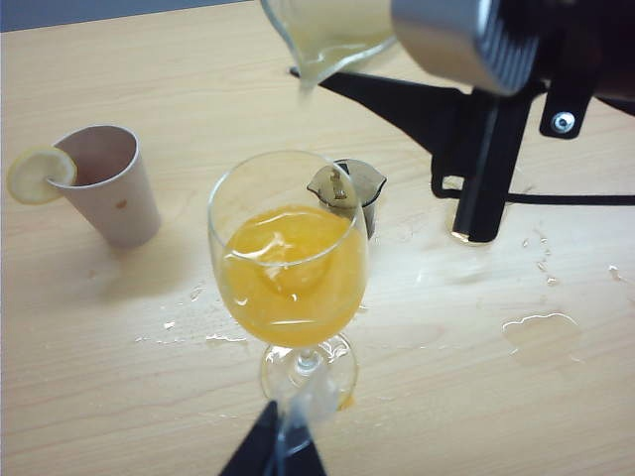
Tell me the sideways distance I'd have to cover to line up with the beige paper cup. 16.2 centimeters left.
For this frame, decide whether the end effector is aligned with the juice at (292, 297) to within 2 centimeters. Nope.
